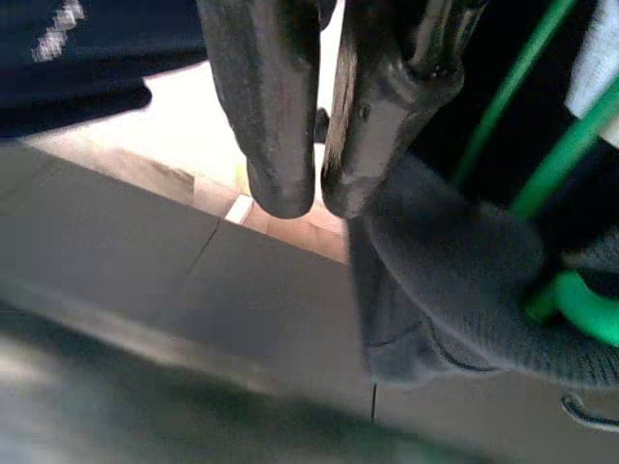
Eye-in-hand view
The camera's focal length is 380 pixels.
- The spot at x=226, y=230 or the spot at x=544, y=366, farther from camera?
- the spot at x=226, y=230
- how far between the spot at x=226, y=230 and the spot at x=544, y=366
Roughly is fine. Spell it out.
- seventy-nine centimetres
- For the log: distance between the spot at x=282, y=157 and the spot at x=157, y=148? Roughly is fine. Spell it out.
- ninety-seven centimetres
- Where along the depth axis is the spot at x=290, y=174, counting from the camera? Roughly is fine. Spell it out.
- seven centimetres
